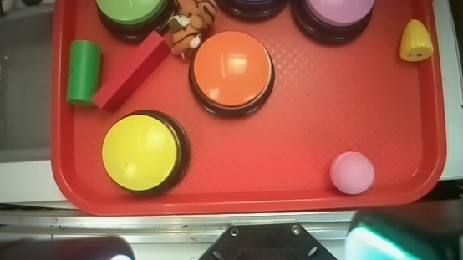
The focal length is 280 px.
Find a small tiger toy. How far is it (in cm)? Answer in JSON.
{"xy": [188, 20], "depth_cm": 25.8}
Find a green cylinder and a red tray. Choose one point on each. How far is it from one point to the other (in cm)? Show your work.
Green cylinder: pixel (84, 71), depth ≈ 25.8 cm
Red tray: pixel (324, 142), depth ≈ 28.7 cm
Gap in the image plane ≈ 24.7 cm
Depth gap = 28.7 - 25.8 = 2.9 cm
Distance = sqrt(gap in the image plane^2 + depth gap^2) = sqrt(24.7^2 + 2.9^2) = 24.9 cm
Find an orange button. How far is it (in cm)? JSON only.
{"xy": [232, 68], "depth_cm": 25.2}
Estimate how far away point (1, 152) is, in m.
0.275
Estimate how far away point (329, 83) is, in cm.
29.0
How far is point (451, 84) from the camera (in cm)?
30.0
